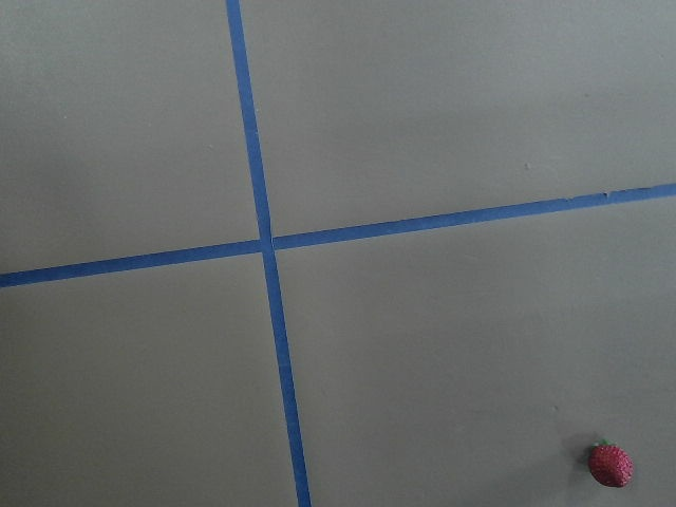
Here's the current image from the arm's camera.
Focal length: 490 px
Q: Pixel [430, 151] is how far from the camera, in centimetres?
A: approximately 38 centimeters
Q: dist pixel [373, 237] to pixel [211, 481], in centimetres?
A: approximately 23 centimeters
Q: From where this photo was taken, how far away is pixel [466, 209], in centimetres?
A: approximately 38 centimeters
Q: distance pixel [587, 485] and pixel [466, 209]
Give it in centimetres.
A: approximately 24 centimeters
